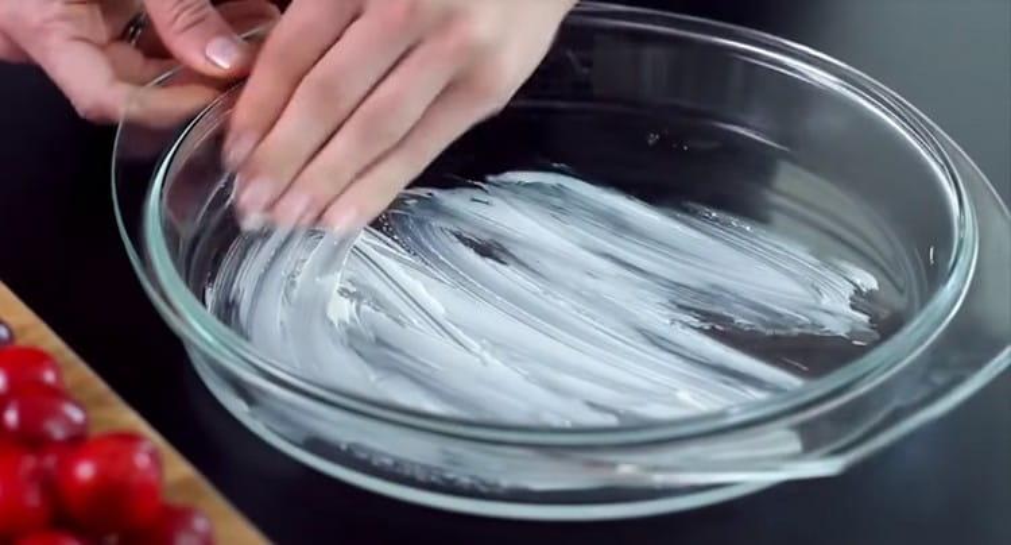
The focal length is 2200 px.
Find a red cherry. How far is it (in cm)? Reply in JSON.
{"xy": [111, 483], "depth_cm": 50.0}
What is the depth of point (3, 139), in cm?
66.7
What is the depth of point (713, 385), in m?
0.588
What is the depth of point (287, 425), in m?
0.550
